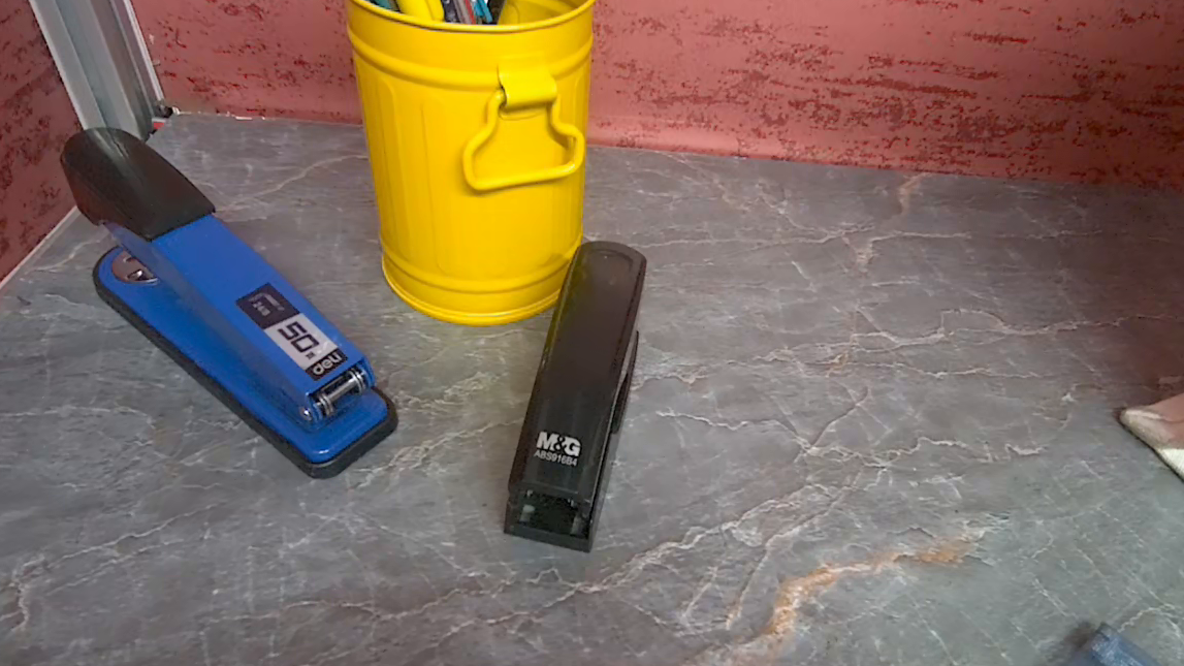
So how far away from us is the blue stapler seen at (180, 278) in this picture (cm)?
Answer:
23.1 centimetres, roughly.
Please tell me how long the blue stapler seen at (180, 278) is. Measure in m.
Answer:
I'd say 0.150 metres.
